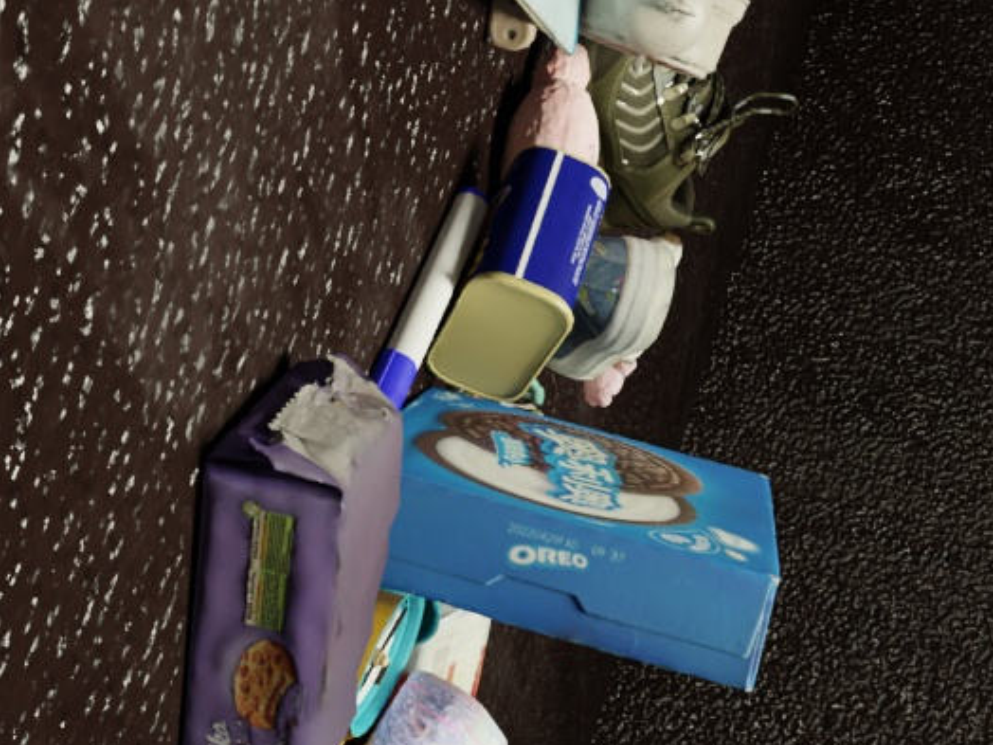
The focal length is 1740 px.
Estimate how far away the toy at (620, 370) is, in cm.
117.4
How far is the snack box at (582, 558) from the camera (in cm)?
84.8
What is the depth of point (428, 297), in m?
0.855
